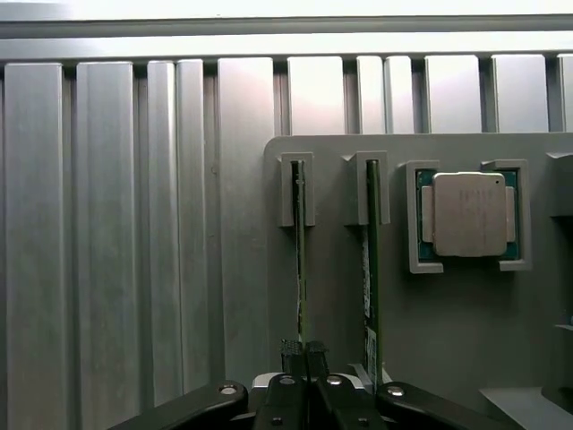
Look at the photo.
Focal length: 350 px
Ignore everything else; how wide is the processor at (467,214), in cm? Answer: 5.1
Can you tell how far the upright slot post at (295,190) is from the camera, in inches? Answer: 6.6
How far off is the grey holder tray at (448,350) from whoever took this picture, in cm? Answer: 18.9
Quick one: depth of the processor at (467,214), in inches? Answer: 7.0
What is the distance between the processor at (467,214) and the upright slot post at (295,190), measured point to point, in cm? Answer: 8.8
